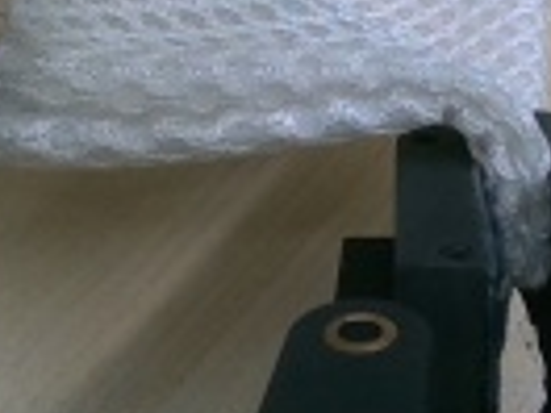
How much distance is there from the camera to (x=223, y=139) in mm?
101

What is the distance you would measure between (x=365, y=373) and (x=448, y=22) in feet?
0.26

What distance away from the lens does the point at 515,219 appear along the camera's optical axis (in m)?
0.09

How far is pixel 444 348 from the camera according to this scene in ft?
0.25

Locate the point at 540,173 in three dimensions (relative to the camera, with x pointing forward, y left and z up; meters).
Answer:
(0.091, -0.027, 0.003)

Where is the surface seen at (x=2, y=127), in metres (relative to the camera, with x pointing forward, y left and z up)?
(0.100, 0.028, 0.009)

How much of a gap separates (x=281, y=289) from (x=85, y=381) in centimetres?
2.6

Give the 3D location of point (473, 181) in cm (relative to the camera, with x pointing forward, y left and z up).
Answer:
(8.9, -2.0, 0.2)

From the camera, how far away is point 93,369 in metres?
0.12

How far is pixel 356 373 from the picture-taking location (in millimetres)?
67

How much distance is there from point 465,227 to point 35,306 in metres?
0.06

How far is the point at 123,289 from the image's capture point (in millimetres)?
121

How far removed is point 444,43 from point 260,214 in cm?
3.6

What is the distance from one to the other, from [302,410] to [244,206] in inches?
2.35

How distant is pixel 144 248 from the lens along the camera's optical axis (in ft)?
0.40

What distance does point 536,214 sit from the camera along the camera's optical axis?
90mm

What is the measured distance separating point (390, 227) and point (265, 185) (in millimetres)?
18

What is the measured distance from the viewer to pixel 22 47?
10.5cm
